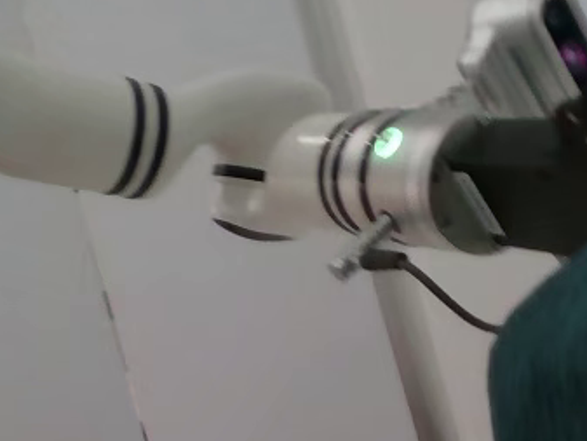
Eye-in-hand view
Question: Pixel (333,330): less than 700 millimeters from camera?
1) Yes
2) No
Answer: 2) No

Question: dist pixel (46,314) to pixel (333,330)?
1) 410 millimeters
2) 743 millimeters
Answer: 1) 410 millimeters

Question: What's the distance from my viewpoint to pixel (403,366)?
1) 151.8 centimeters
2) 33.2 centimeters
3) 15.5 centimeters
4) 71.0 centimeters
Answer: 1) 151.8 centimeters

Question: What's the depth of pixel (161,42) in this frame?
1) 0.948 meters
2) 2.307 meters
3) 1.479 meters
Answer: 3) 1.479 meters

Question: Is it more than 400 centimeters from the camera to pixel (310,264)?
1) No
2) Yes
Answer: 1) No

